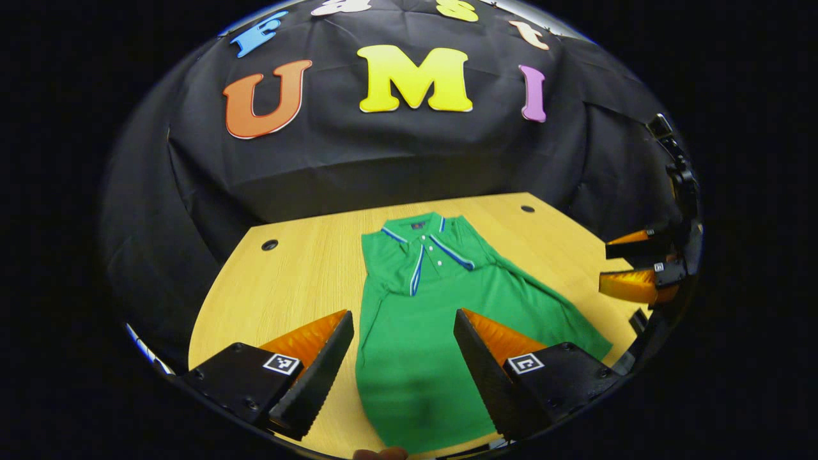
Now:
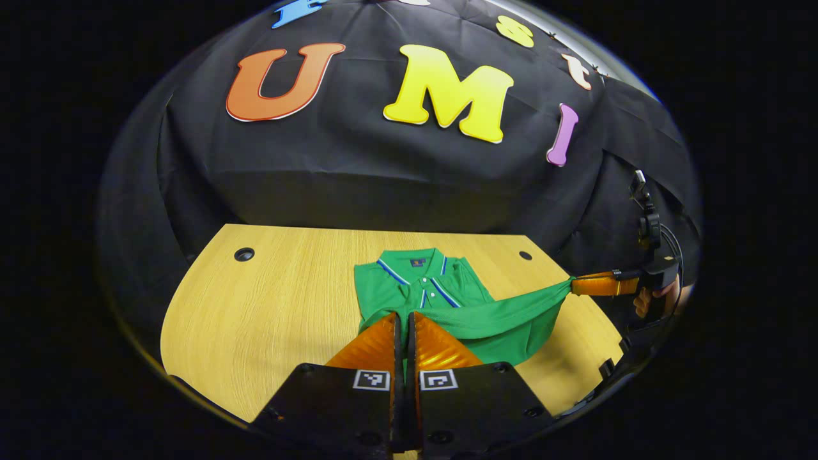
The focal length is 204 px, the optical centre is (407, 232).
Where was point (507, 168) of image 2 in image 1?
[486, 130]
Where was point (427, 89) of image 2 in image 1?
[391, 80]
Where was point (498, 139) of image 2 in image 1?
[469, 107]
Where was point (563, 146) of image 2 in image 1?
[537, 103]
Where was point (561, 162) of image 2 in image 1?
[541, 118]
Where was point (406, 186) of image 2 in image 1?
[399, 160]
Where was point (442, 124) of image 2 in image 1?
[413, 105]
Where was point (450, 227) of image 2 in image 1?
[448, 190]
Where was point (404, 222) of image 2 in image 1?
[406, 190]
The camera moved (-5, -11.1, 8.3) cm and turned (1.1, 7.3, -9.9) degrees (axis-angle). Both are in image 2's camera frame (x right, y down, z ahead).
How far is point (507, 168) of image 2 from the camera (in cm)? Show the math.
In image 1: (486, 130)
Lens distortion: too large to triangulate
Depth ≈ 51.4 cm
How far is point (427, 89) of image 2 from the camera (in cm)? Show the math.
In image 1: (391, 80)
Lens distortion: too large to triangulate
Depth ≈ 34.6 cm
